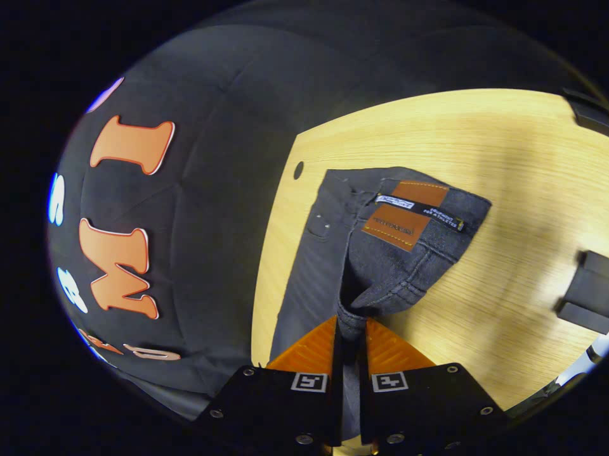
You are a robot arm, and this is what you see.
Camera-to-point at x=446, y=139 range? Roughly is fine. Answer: roughly 17 cm
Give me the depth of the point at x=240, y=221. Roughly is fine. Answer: roughly 60 cm
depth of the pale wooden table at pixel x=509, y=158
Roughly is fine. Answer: roughly 10 cm
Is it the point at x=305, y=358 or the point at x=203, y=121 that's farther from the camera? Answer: the point at x=203, y=121
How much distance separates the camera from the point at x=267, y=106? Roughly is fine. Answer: roughly 51 cm
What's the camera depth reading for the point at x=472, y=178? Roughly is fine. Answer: roughly 14 cm
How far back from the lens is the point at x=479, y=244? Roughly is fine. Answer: roughly 13 cm
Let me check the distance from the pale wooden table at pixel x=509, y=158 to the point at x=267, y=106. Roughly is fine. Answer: roughly 61 cm
